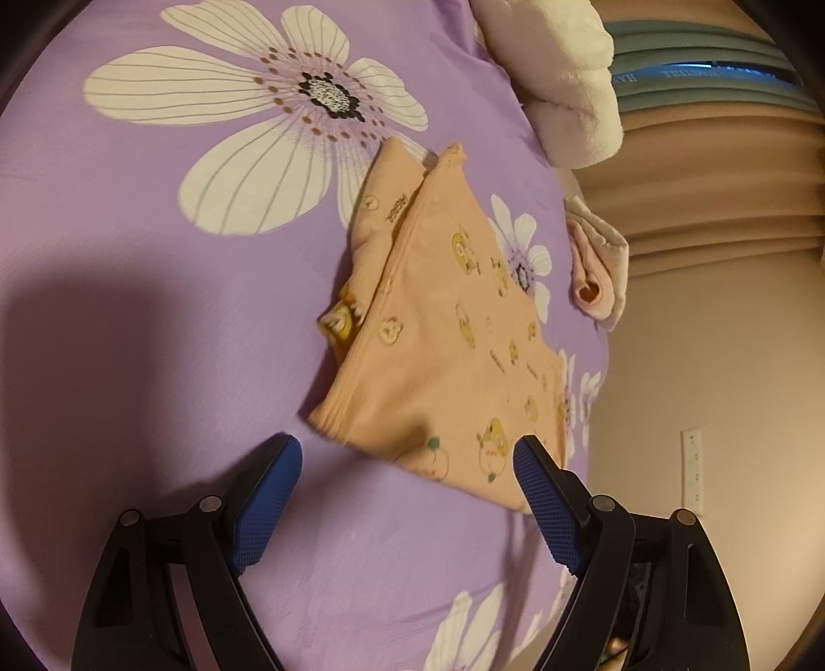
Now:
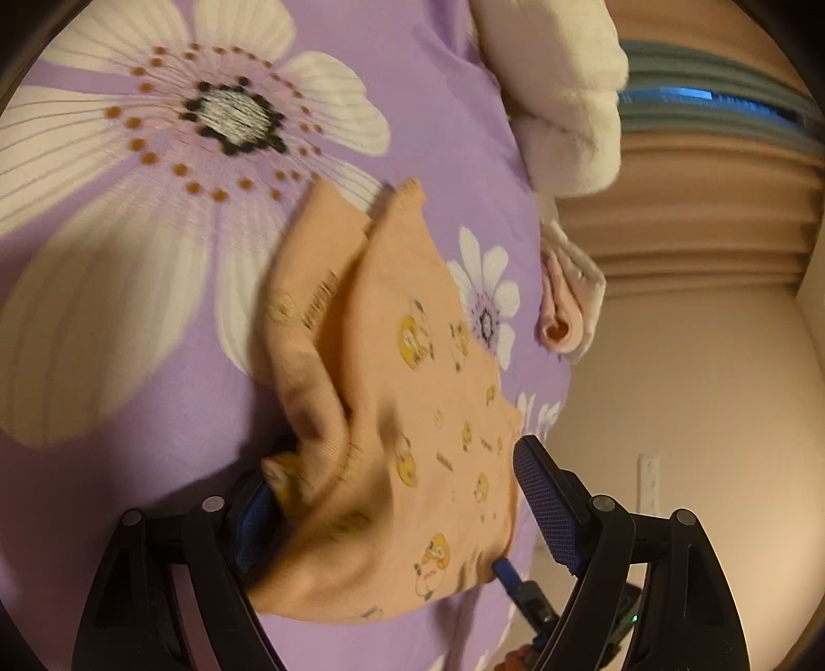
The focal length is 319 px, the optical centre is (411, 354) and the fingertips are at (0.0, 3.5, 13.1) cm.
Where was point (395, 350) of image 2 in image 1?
[451, 252]
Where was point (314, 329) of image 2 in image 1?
[393, 222]
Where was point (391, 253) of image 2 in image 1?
[441, 190]
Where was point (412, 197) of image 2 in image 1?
[455, 155]
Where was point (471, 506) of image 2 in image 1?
[523, 417]
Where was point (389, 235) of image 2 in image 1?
[439, 178]
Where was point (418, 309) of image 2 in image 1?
[465, 235]
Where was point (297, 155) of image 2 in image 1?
[371, 124]
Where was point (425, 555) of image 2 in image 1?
[486, 433]
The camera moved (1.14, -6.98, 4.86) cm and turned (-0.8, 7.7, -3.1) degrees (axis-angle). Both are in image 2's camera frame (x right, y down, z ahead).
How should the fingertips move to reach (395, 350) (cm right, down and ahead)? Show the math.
In image 1: (451, 252)
Lens distortion: small
Corrected for the turn = (451, 252) rotated by (0.8, -7.7, 3.1) degrees = (414, 249)
Parallax in y = 249 - 350 = -101 px
Pixels from centre = 249 - 354 = -105 px
Depth = (focal length * move down - pixels from centre * move ahead) / parallax = (319 * (-6.98) - (-105) * 4.86) / (-101) = (-2226.62 - (-510.3)) / (-101) = -1716.32 / (-101) = 17.0 cm
Right of the camera = (x - centre x) * depth / focal length = (395 - 411) * 17.0 / 319 = -0.9 cm
Down from the camera = (y - centre y) * depth / focal length = (350 - 354) * 17.0 / 319 = -0.2 cm
From the fingertips = (right, down, depth) - fingertips = (-0.9, -0.2, 17.0) - (0.0, 3.5, 13.1) = (-0.9, -3.7, 3.9) cm
Between the fingers? no
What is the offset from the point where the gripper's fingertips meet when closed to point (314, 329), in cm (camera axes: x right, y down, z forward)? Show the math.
In image 1: (393, 222)
Lens distortion: too large to triangulate
Depth ~ 12.0 cm
Right of the camera ~ -3.8 cm
Down from the camera ~ -1.0 cm
From the fingertips = (right, down, depth) - fingertips = (-3.8, -1.0, 12.0) - (0.0, 3.5, 13.1) = (-3.8, -4.5, -1.1) cm
Between the fingers? no
